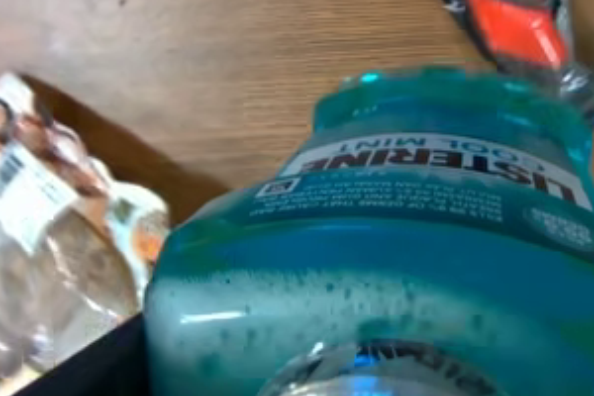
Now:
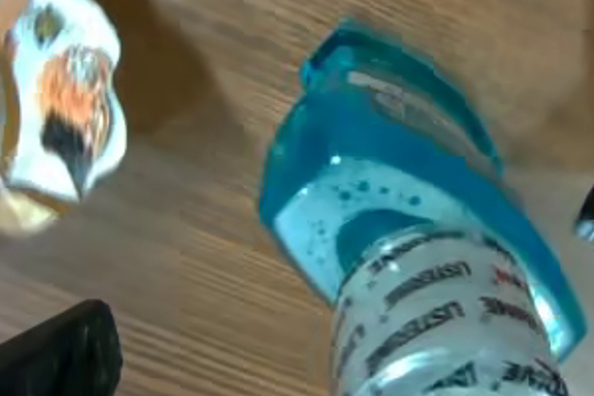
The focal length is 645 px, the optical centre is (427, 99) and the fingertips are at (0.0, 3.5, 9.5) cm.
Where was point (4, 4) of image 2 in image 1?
[94, 211]
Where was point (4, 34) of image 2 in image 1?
[102, 227]
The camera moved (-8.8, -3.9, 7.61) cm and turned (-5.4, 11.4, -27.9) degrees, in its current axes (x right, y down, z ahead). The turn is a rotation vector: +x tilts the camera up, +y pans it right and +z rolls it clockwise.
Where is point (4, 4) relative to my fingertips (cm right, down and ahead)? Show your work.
In image 1: (94, 211)
Lens distortion: small
Corrected for the turn = (94, 211) rotated by (5.4, -11.4, 27.9) degrees = (-86, -63)
Parallax in x = -86 - 4 = -90 px
Pixels from centre = -86 - 427 = -513 px
Depth = (focal length * move right - pixels from centre * move ahead) / parallax = (645 * (-8.8) - (-513) * 7.61) / (-90) = (-5676 - (-3903.93)) / (-90) = -1772.07 / (-90) = 19.7 cm
Right of the camera = (x - centre x) * depth / focal length = (4 - 427) * 19.7 / 645 = -12.9 cm
Down from the camera = (y - centre y) * depth / focal length = (4 - 99) * 19.7 / 645 = -2.9 cm
From the fingertips = (right, down, depth) - fingertips = (-12.9, -2.9, 19.7) - (0.0, 3.5, 9.5) = (-12.9, -6.4, 10.2) cm
Between the fingers? no
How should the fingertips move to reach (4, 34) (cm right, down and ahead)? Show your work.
In image 1: (102, 227)
Lens distortion: small
Corrected for the turn = (102, 227) rotated by (5.4, -11.4, 27.9) degrees = (-85, -42)
Parallax in x = -85 - 4 = -89 px
Pixels from centre = -85 - 427 = -512 px
Depth = (focal length * move right - pixels from centre * move ahead) / parallax = (645 * (-8.8) - (-512) * 7.61) / (-89) = (-5676 - (-3896.32)) / (-89) = -1779.68 / (-89) = 20.0 cm
Right of the camera ~ -13.3 cm
Down from the camera ~ -2.0 cm
From the fingertips = (right, down, depth) - fingertips = (-13.3, -2.0, 20.0) - (0.0, 3.5, 9.5) = (-13.3, -5.5, 10.5) cm
Between the fingers? no
